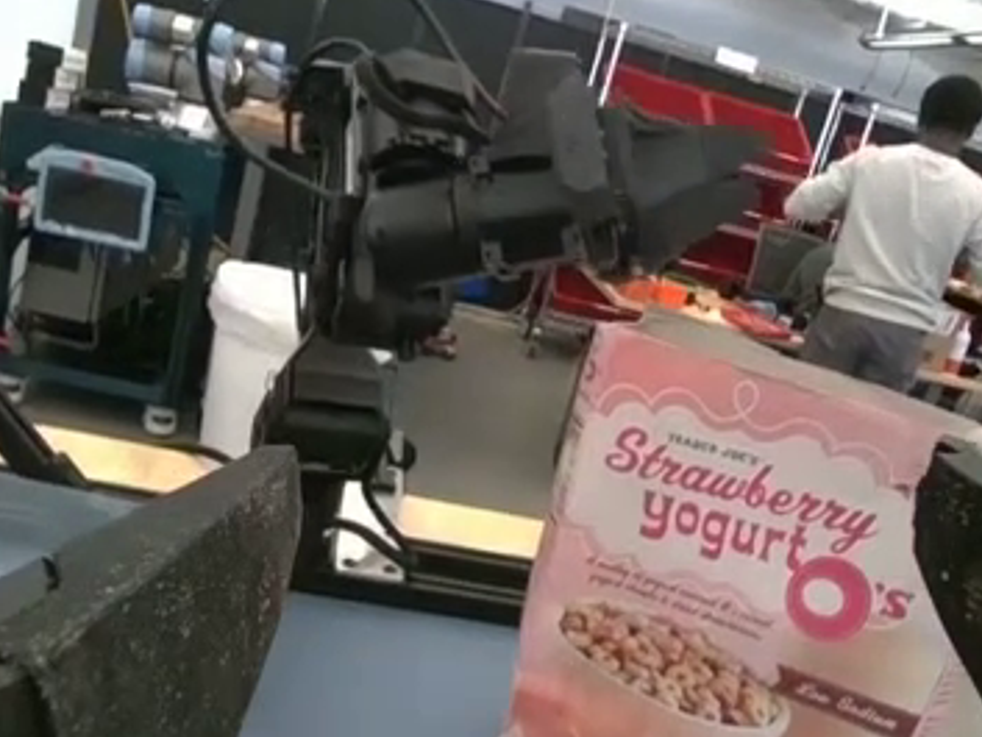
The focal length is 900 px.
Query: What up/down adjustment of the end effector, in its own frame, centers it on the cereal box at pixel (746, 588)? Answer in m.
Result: 0.214 meters down
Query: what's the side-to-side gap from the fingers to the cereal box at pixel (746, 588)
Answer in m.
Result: 0.101 meters to the right
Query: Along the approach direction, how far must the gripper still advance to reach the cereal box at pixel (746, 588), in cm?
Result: 26.2 centimeters
